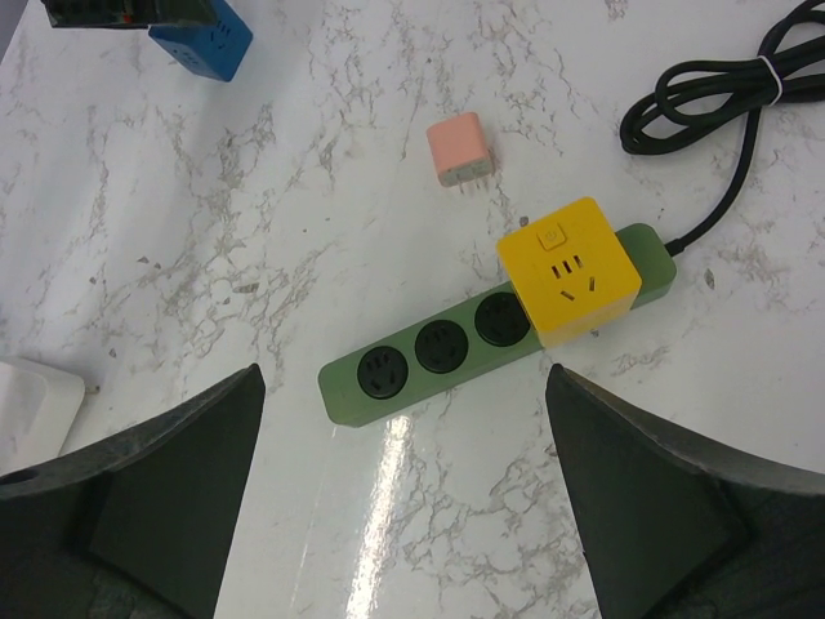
How much farther forward along the approach axis is the yellow plug than the fingertips, in inches? Digits only. 4.1
how much do we shift the wrist sideways to center the fingers on the green power strip
Give it in inches. Digits only. Positive means right. 2.0
Teleop check — nudging the hand 8 inches forward, would it still be short of the green power strip? Answer yes or no. No.
Is the gripper's aim off the yellow plug by no more than 2 inches? Answer yes or no. No.
